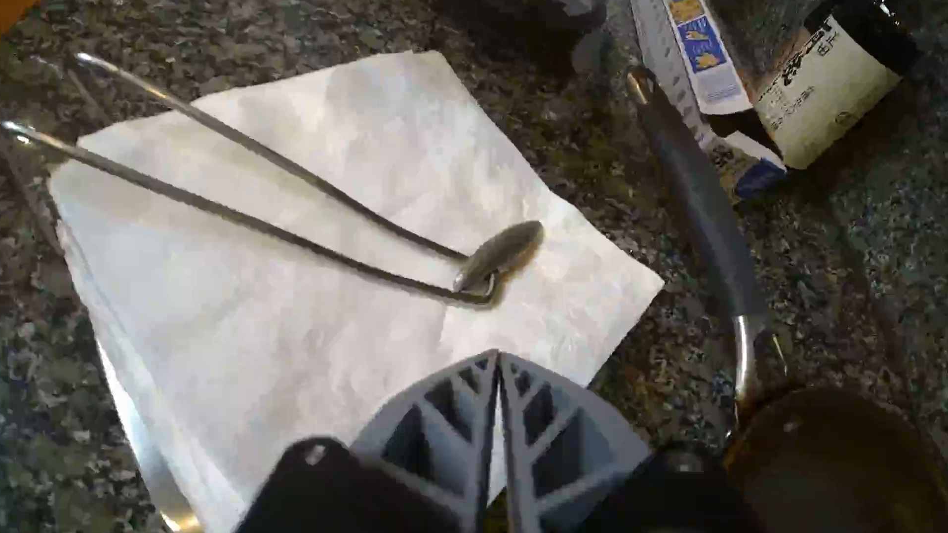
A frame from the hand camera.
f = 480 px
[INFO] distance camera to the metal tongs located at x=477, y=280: 17 cm.
